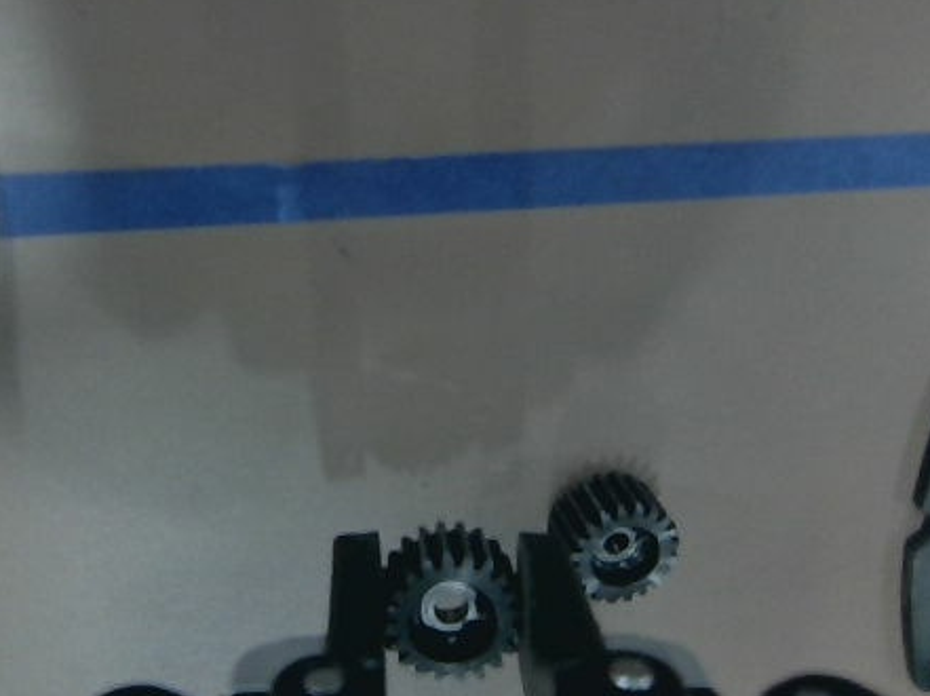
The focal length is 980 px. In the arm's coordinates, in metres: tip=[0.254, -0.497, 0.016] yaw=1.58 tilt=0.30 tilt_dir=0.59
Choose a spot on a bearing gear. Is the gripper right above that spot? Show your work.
Bearing gear: at (454, 600)
Going straight down, the gripper lands at: (445, 587)
Error right in the picture ≈ 0.001 m
Error up in the picture ≈ -0.002 m
Picture right, in the arm's axes = (cos(yaw), sin(yaw)) = (cos(1.58), sin(1.58)) = (-0.009, 1.000)
Picture up, in the arm's axes = (-sin(yaw), cos(yaw)) = (-1.000, -0.009)
Move = error right × picture right + error up × picture up = 0.001 × (-0.009, 1.000) + (-0.002) × (-1.000, -0.009) = (0.002, 0.001) m
Target = tip + move = (0.254, -0.497) + (0.002, 0.001) = (0.256, -0.496) m
Length of the move = √(0.002² + 0.001²) = 0.002 m
Lined up (within 0.02 m)? 0.002 < 0.02, so yes
